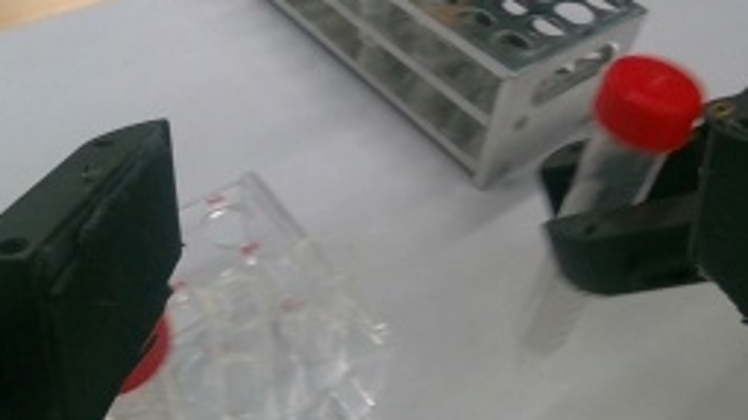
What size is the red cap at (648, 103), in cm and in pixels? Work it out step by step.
Real size ≈ 1.8 cm
Endpoints: (606, 82), (690, 124)
Apparent size = √((690 − 606)² + (124 − 82)²) = 94 px
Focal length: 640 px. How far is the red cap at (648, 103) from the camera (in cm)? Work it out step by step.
Depth = focal length × real size / apparent size = 640 × 1.8 / 94 = 12.3 cm
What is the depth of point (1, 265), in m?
0.06
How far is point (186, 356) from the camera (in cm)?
17.2
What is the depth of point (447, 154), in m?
0.34
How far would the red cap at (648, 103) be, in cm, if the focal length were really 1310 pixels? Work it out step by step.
Depth = focal length × real size / apparent size = 1310 × 1.8 / 94 = 25.1 cm
